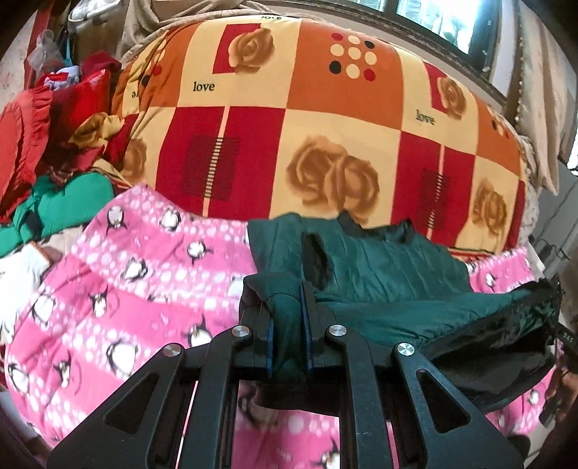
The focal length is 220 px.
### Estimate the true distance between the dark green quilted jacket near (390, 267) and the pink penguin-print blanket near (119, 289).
43.4 centimeters

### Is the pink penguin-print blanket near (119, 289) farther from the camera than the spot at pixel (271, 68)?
No

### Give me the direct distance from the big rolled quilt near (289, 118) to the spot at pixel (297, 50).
17.5 centimeters

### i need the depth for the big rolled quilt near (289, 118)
42.0 centimeters

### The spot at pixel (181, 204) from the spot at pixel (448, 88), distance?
72.8 centimeters

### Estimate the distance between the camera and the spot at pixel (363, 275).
31.1 centimeters

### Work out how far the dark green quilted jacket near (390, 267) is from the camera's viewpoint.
32.9 centimeters

